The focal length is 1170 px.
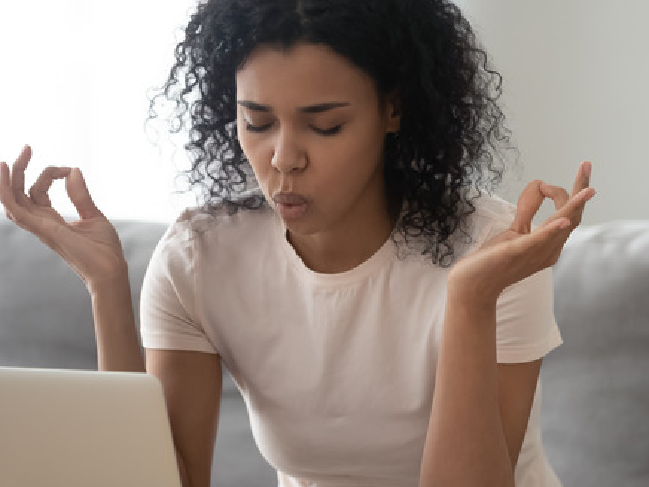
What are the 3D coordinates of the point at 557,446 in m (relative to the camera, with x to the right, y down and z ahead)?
(0.33, 0.29, 1.67)

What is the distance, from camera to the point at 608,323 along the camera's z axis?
5.38ft

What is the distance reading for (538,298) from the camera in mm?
1269

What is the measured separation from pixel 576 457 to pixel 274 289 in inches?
21.7

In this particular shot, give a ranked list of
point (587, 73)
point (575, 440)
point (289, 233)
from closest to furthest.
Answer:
point (289, 233) < point (575, 440) < point (587, 73)

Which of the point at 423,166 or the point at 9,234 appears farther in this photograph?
the point at 9,234

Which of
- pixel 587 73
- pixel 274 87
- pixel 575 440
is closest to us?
pixel 274 87

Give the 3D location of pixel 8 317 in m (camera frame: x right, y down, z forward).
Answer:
(-0.51, 0.12, 1.89)

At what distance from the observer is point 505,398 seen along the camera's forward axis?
126cm

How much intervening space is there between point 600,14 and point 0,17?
2.00 metres

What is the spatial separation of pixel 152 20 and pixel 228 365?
75.2 inches

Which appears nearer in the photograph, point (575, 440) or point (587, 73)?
point (575, 440)

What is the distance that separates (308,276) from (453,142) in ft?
0.74

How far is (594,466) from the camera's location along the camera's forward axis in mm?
1629

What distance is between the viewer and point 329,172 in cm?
119

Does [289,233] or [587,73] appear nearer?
[289,233]

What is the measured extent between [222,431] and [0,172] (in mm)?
722

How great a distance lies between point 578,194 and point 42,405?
52 cm

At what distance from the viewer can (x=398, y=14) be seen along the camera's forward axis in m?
1.21

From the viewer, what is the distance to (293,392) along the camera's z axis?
1.35 metres

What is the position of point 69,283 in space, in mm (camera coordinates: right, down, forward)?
(-414, 65, 1894)

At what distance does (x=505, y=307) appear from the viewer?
49.6 inches

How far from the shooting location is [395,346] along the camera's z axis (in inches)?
52.0
